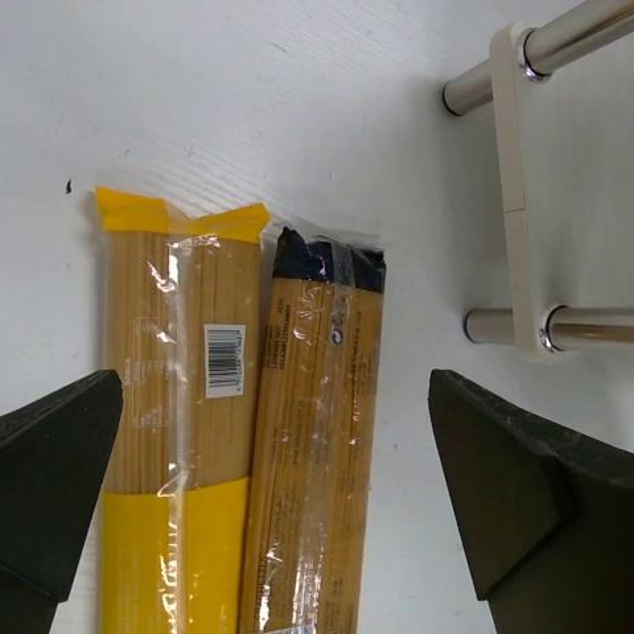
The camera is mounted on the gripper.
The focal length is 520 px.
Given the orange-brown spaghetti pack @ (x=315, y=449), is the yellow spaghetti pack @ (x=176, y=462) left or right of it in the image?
left

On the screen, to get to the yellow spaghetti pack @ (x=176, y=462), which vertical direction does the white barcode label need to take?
down

